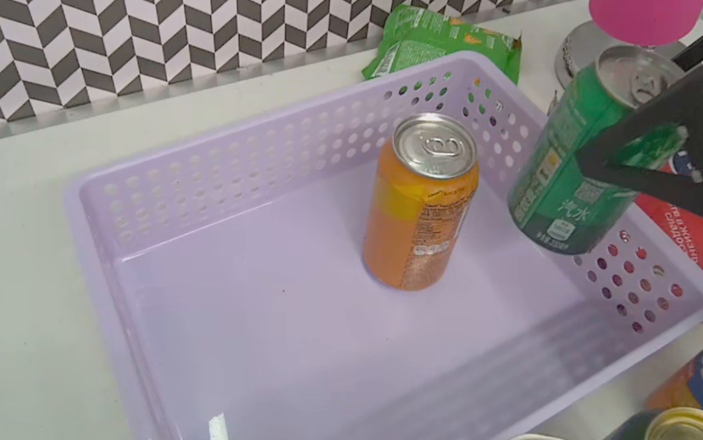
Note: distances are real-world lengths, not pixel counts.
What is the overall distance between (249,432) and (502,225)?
261 millimetres

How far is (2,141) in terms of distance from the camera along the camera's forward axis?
0.463 metres

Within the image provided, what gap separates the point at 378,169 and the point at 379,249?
0.063 metres

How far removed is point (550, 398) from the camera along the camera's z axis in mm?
407

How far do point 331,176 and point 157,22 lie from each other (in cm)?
20.3

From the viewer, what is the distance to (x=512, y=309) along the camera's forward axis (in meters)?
0.445

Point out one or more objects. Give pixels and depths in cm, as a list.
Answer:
- green can (566, 168): 36.1 cm

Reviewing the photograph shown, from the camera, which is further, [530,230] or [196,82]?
[196,82]

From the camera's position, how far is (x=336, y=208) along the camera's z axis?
0.476 metres

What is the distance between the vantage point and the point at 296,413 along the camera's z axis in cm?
37.2

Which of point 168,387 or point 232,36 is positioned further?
point 232,36

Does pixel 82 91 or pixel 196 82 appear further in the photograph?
pixel 196 82

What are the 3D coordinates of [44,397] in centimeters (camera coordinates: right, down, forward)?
(-19.8, 10.8, 35.2)

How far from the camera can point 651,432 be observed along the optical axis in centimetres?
28.6

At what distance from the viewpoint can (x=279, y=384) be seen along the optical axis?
0.382 meters

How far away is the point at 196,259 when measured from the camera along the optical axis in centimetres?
42.8

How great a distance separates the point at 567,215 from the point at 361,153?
18.0 centimetres

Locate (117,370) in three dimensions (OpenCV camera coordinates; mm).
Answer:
(-122, 74, 288)
